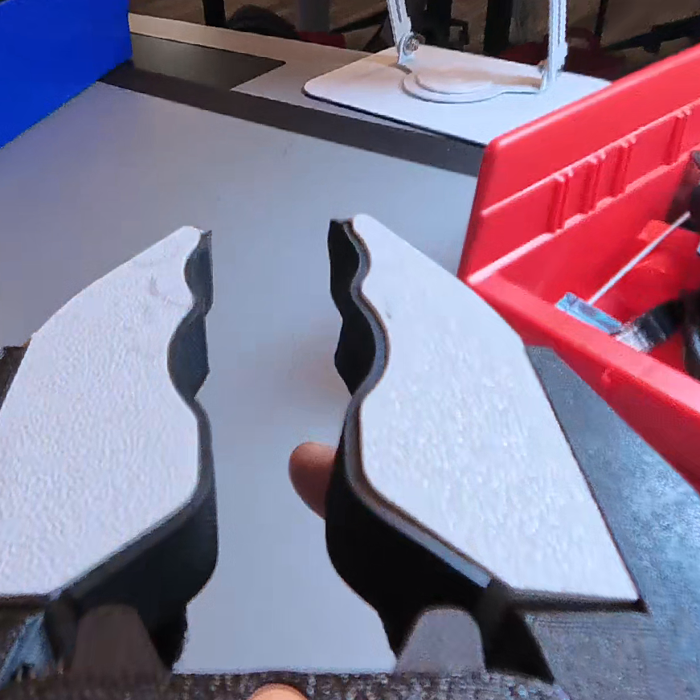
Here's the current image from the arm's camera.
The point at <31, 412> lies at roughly 3.1 inches from the camera.
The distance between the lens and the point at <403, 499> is 3.0 inches.
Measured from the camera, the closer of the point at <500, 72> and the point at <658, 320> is the point at <658, 320>.
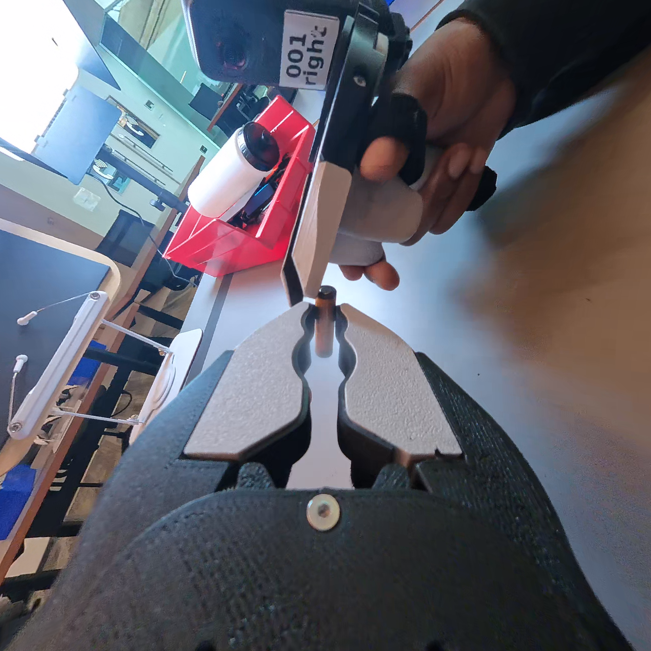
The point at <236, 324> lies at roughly 16.3 inches from the camera.
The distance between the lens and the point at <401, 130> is 4.6 inches.
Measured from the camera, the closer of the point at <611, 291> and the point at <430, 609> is the point at <430, 609>.
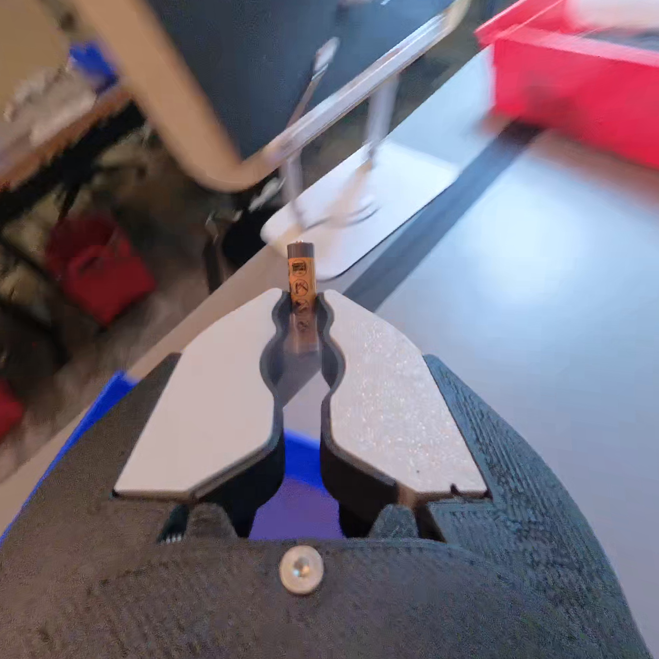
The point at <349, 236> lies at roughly 18.1 inches from the camera.
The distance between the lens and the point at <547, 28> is 19.1 inches.
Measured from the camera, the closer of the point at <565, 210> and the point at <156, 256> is the point at <565, 210>.
